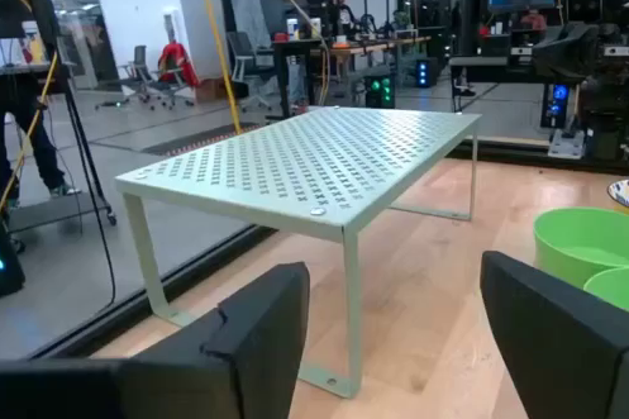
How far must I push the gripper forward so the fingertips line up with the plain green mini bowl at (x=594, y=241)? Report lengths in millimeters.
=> about 297mm
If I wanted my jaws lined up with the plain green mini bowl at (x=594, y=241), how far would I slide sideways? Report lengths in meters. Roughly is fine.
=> right: 0.25m
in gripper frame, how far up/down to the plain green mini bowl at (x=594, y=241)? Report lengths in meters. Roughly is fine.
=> down: 0.14m
